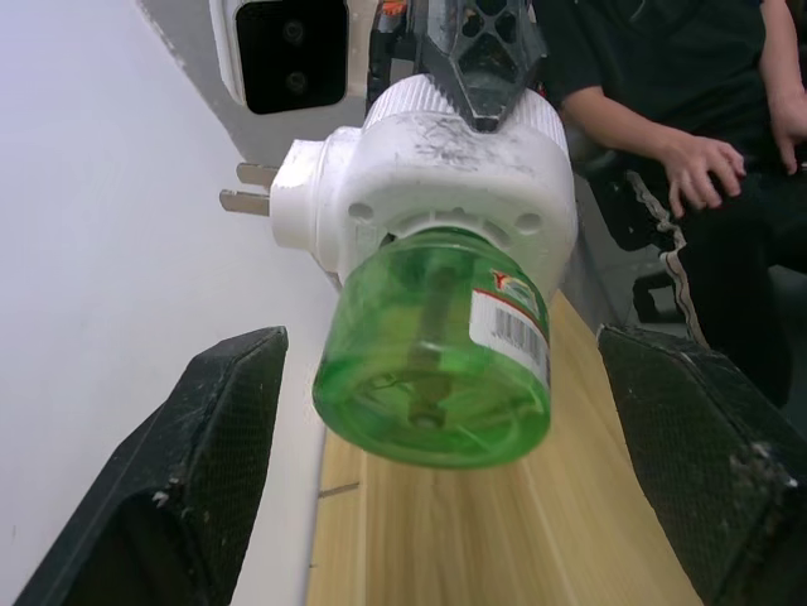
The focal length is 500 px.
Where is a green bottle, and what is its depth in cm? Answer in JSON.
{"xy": [472, 369], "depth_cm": 8.2}
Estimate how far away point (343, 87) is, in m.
0.19
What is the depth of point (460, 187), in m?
0.10
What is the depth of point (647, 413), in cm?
8.4
